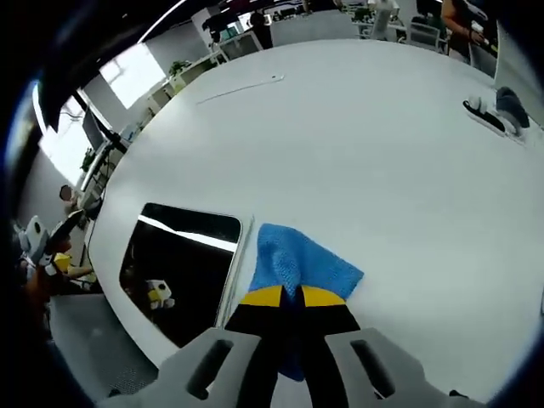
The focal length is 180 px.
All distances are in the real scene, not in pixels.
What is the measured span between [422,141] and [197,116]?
463mm

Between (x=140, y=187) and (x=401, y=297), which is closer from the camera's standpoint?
(x=401, y=297)

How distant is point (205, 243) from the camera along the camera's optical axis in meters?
0.168

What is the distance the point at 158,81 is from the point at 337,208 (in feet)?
17.352

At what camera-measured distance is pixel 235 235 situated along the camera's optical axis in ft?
0.533

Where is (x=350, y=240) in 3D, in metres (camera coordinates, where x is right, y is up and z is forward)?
(0.056, -0.027, 0.135)

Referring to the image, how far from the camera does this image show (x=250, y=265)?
5.77 inches

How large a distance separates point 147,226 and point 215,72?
2.948 feet

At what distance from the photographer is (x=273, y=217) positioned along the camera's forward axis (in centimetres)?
16.5

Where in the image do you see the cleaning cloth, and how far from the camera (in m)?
(299, 265), 0.112 m

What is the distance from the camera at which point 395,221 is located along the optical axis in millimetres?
129

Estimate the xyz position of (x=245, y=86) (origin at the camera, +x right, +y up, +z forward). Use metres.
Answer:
(-0.094, 0.317, 0.386)

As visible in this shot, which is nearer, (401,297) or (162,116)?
(401,297)

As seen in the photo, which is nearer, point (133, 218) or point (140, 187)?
point (133, 218)

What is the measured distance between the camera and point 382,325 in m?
0.093

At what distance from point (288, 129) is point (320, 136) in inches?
1.89

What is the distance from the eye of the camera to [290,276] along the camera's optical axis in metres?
0.105

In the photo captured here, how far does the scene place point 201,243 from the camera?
0.557ft
